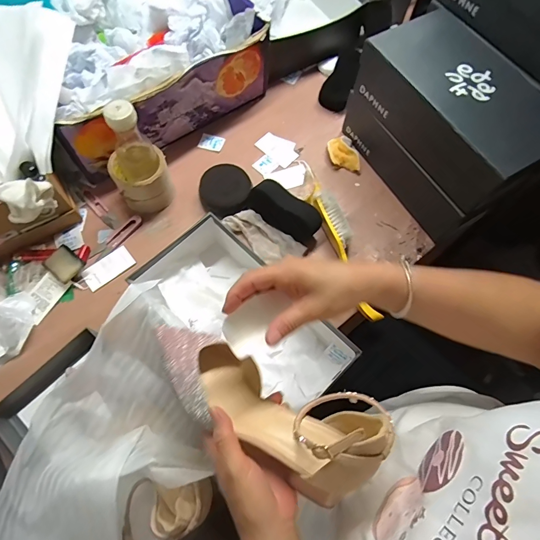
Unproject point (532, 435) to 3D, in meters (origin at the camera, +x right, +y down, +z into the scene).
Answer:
(0.177, 0.111, 0.244)

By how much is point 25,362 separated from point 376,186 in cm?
63.6

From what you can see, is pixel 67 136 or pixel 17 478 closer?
pixel 17 478

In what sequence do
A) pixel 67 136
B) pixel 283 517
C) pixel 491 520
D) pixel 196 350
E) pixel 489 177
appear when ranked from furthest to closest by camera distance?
pixel 67 136 > pixel 489 177 > pixel 196 350 > pixel 283 517 > pixel 491 520

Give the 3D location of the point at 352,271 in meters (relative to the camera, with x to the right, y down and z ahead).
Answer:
(0.078, 0.002, 0.344)

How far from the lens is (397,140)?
591mm

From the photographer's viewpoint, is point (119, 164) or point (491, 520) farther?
point (119, 164)

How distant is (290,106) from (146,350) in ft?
1.770

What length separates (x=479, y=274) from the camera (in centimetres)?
36.7

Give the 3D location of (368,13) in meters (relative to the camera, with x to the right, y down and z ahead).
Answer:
(0.203, -0.525, 0.742)

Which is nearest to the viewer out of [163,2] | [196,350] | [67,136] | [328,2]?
[196,350]

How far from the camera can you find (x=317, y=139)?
702 millimetres

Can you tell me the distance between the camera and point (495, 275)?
14.39 inches

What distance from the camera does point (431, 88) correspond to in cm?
50.2

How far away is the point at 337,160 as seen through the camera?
2.196 feet

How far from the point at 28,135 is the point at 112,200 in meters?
0.157

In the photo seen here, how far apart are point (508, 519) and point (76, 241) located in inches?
24.85

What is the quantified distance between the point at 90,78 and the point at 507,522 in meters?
0.740

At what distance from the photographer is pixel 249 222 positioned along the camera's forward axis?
2.033 feet

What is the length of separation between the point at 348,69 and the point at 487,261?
1.036 m

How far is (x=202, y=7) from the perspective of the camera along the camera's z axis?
618 millimetres

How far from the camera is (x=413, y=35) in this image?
52.9cm
